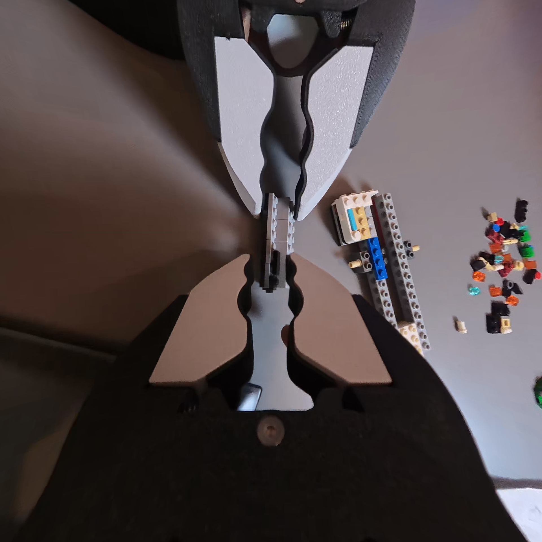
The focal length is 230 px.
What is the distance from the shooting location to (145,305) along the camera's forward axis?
14.8 cm

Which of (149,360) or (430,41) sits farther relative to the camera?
(430,41)

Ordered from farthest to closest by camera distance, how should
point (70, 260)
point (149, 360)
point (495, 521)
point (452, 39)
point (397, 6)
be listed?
1. point (452, 39)
2. point (70, 260)
3. point (397, 6)
4. point (149, 360)
5. point (495, 521)

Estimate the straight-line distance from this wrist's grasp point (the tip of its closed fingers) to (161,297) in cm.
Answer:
7.7

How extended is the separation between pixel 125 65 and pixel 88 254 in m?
0.132

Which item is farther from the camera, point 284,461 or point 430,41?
point 430,41

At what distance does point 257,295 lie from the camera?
0.540ft

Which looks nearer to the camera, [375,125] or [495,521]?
[495,521]

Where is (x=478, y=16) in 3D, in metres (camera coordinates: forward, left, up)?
(0.236, -0.216, 0.264)

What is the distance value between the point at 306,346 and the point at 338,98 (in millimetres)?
116

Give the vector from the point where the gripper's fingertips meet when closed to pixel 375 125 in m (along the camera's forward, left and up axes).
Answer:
(0.054, -0.092, 0.119)

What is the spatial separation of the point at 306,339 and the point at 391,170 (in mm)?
191

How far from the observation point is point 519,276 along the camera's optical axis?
0.225 metres

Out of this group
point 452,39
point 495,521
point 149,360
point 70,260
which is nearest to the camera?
point 495,521

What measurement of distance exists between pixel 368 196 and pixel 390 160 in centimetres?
6.3

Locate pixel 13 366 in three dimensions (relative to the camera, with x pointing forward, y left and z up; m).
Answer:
(0.120, 0.136, -0.050)

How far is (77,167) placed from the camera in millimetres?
145

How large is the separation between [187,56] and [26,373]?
176 mm

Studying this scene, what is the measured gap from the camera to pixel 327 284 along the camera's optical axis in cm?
10.1

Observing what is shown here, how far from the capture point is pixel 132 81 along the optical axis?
15.6 cm

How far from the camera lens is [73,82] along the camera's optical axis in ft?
0.484

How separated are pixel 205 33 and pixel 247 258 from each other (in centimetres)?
9.7

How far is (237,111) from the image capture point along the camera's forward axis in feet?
0.372

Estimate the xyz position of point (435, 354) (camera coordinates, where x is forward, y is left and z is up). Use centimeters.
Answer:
(19.6, -14.2, -7.2)

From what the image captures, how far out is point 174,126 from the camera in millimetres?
160

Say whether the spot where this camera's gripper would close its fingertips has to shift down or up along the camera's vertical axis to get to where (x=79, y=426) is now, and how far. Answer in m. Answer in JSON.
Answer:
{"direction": "down", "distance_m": 0.045}

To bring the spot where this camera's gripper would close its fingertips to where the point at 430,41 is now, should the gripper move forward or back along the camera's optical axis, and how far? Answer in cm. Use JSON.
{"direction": "forward", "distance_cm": 7.5}
